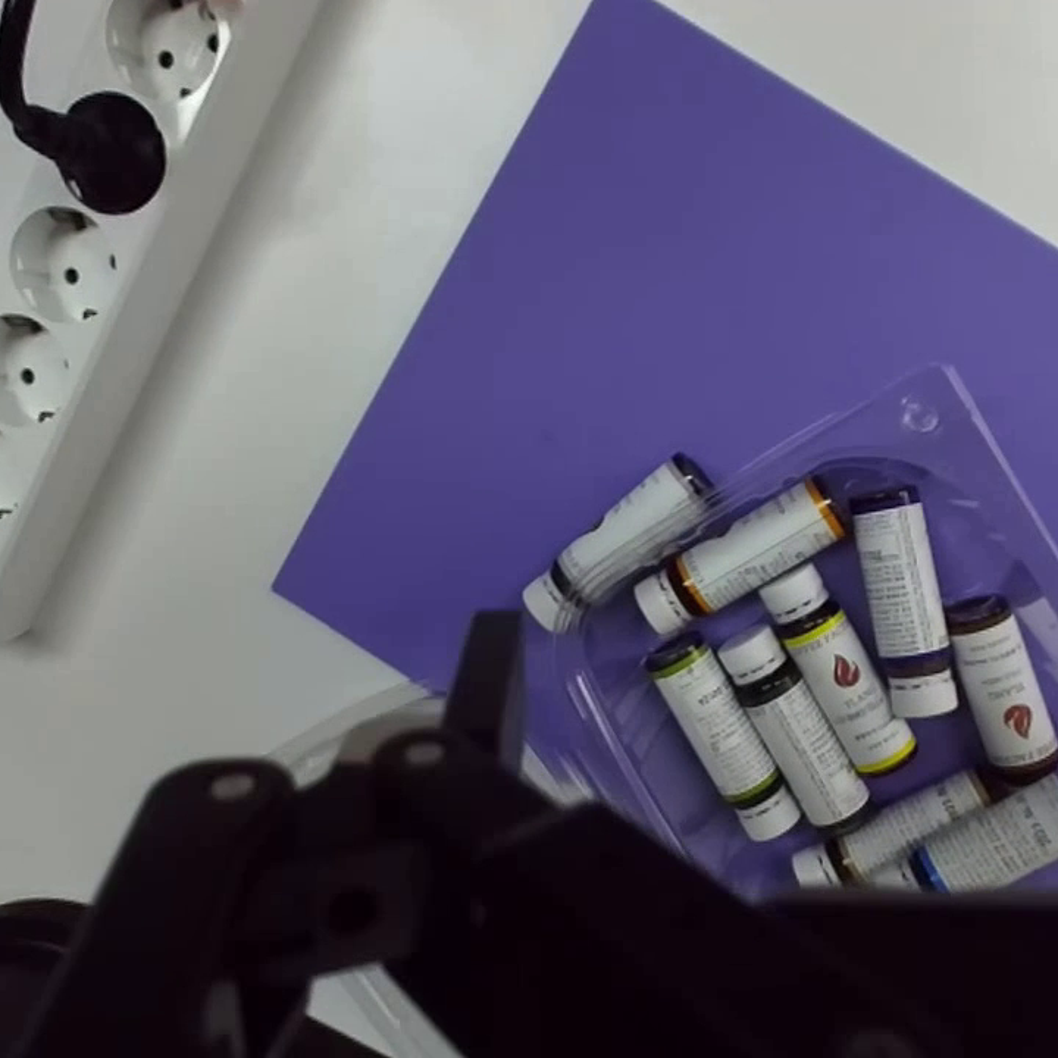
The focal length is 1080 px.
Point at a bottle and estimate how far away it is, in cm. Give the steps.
Position in the image: (817, 634)
Opposite edges: (782, 576), (895, 767)
Apparent size = sqrt((895 - 782)**2 + (767 - 576)**2) = 222 px
Actual size ~ 7.8 cm
Depth = focal length * actual size / apparent size = 1080 * 7.8 / 222 = 37.9 cm
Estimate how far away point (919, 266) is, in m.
0.371
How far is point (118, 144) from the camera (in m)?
0.353
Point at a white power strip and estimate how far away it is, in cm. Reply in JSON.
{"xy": [91, 274], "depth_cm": 38.8}
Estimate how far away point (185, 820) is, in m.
0.102
